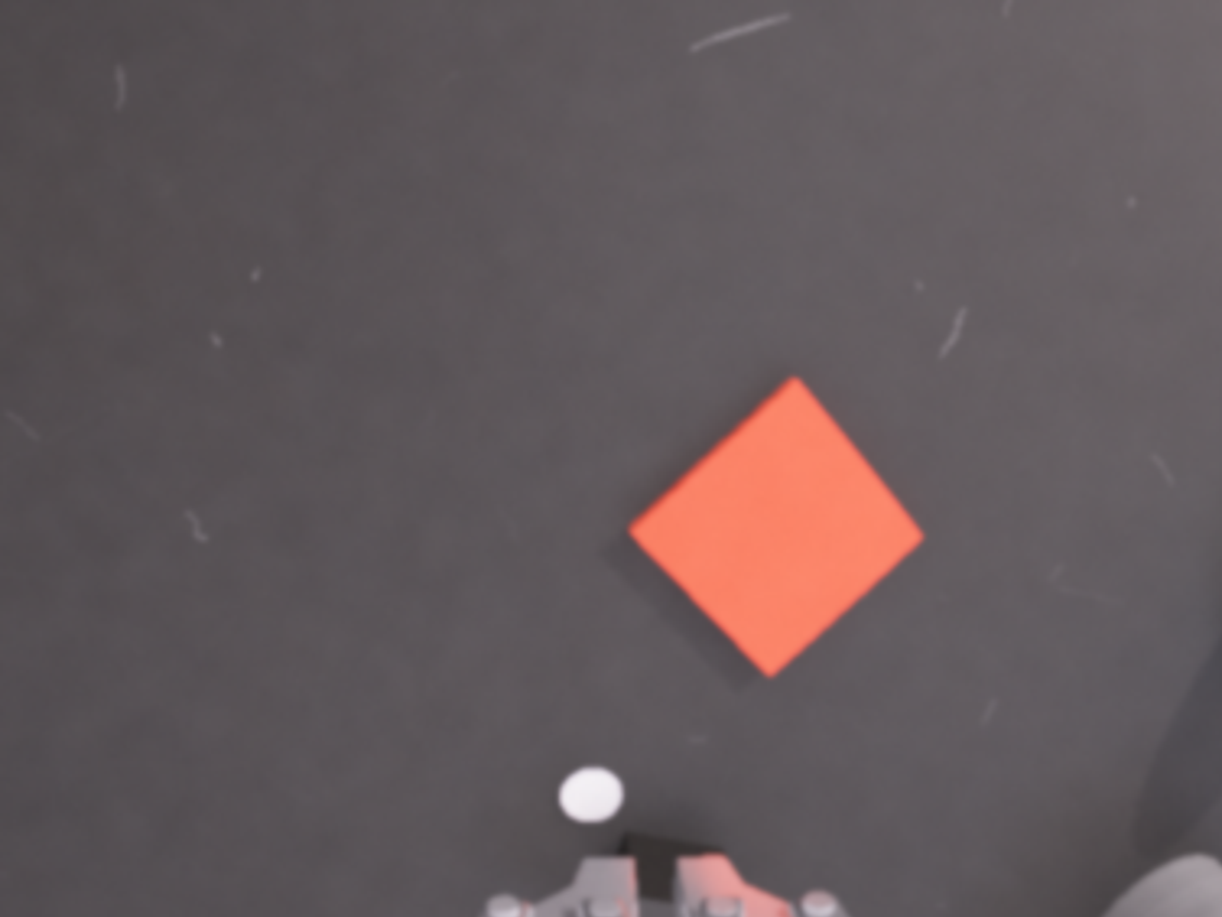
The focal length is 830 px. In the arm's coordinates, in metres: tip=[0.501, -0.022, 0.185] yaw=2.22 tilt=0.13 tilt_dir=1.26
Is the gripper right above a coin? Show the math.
Coin: at (589, 795)
Going straight down, the gripper lands at: (605, 648)
Error right in the picture ≈ -0.005 m
Error up in the picture ≈ -0.048 m
Picture right, in the arm's axes = (cos(yaw), sin(yaw)) = (cos(2.22), sin(2.22)) = (-0.605, 0.797)
Picture up, in the arm's axes = (-sin(yaw), cos(yaw)) = (-0.797, -0.605)
Move = error right × picture right + error up × picture up = -0.005 × (-0.605, 0.797) + (-0.048) × (-0.797, -0.605) = (0.041, 0.025) m
New position = tip + move = (0.501, -0.022) + (0.041, 0.025) = (0.542, 0.003) m
Distance to move = √(0.041² + 0.025²) = 0.048 m
Lined up (within 0.02 m)? 0.048 ≥ 0.02, so no
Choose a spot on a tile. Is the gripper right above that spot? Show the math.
Tile: at (778, 528)
Going straight down, the gripper lands at: (605, 648)
Error right in the picture ≈ 0.046 m
Error up in the picture ≈ 0.036 m
Picture right, in the arm's axes = (cos(yaw), sin(yaw)) = (cos(2.22), sin(2.22)) = (-0.605, 0.797)
Picture up, in the arm's axes = (-sin(yaw), cos(yaw)) = (-0.797, -0.605)
Move = error right × picture right + error up × picture up = 0.046 × (-0.605, 0.797) + 0.036 × (-0.797, -0.605) = (-0.057, 0.015) m
New position = tip + move = (0.501, -0.022) + (-0.057, 0.015) = (0.444, -0.007) m
Distance to move = √((-0.057)² + 0.015²) = 0.059 m
Lined up (within 0.02 m)? 0.059 ≥ 0.02, so no
